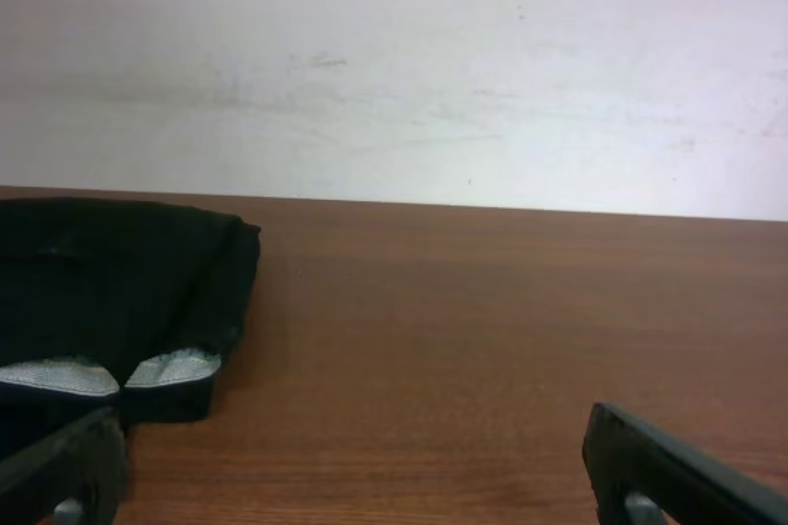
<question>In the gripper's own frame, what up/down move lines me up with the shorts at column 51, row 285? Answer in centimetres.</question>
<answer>Down 7.8 cm.</answer>
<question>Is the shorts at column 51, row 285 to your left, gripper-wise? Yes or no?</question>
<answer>Yes.</answer>
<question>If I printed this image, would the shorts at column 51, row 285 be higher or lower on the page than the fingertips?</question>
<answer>Higher.</answer>
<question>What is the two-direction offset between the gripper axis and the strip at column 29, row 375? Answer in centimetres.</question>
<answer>Left 18.5 cm; down 10.0 cm.</answer>
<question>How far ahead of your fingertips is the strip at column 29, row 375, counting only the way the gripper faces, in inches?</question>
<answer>Approximately 5.4 in.</answer>
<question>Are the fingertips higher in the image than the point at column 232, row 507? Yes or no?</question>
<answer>Yes.</answer>
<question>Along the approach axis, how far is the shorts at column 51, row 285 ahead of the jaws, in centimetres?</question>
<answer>Approximately 20.2 cm.</answer>
